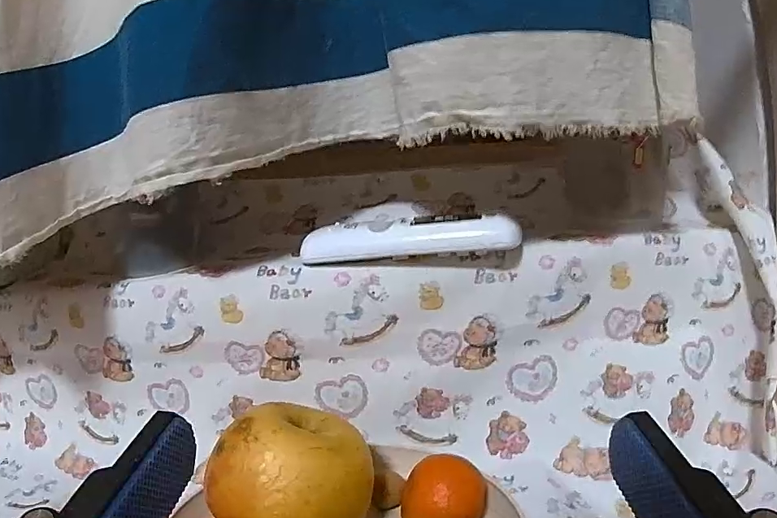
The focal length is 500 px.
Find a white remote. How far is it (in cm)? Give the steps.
Pixel: (405, 237)
Opposite edges: (301, 245), (520, 229)
Apparent size = √((520 - 301)² + (245 - 229)²) = 220 px
True size ≈ 13.9 cm
Distance = focal length × true size / apparent size = 500 × 13.9 / 220 = 31.6 cm
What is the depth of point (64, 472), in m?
0.312
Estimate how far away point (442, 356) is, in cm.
32.7
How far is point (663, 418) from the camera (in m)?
0.307
